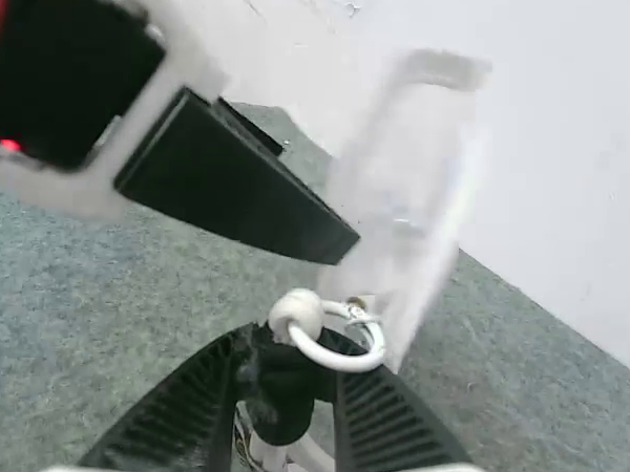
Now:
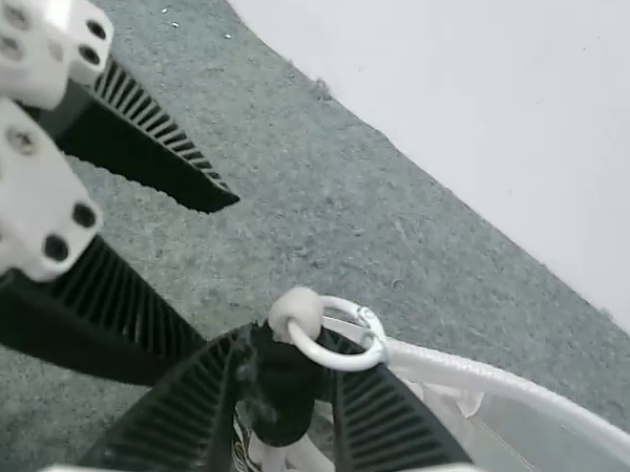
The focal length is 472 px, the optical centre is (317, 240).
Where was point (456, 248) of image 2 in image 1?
[533, 350]
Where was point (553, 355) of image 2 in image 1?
out of view
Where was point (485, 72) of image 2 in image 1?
[548, 169]
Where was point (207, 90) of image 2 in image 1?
hidden
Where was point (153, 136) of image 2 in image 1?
moved
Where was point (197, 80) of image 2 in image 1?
hidden
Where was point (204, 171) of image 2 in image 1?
moved
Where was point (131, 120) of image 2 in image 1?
moved
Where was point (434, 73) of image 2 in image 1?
[492, 171]
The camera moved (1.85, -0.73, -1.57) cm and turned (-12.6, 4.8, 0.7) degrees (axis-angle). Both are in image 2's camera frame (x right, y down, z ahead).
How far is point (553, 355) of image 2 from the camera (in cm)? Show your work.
Same point in image 1: out of view, so can't triangulate
Depth: about 38.3 cm
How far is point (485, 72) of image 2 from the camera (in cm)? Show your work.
Same point in image 1: (548, 169)
Lens distortion: small
With the camera's turn undone = (548, 169) rotated by (12.6, -4.8, -0.7) degrees = (511, 60)
Parallax in x = 511 - 485 = 26 px
Pixels from centre = 511 - 317 = 194 px
Depth = (focal length * move right - pixels from centre * move ahead) / parallax = (472 * 1.85 - 194 * (-1.57)) / 26 = (873.2 - (-304.58)) / 26 = 1177.78 / 26 = 45.3 cm
